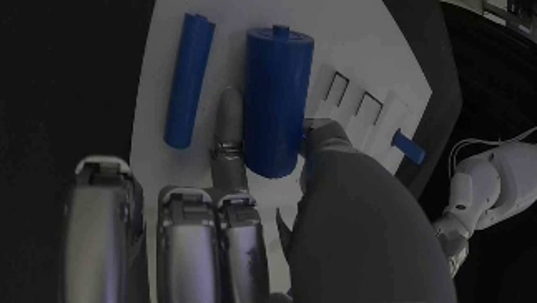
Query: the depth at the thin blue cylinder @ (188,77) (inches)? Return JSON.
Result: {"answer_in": 3.7}
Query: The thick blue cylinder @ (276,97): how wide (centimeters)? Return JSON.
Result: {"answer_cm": 3.2}
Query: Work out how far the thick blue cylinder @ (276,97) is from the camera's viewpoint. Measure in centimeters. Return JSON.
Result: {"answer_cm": 10.7}
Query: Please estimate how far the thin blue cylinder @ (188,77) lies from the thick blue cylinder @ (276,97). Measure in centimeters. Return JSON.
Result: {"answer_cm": 4.2}
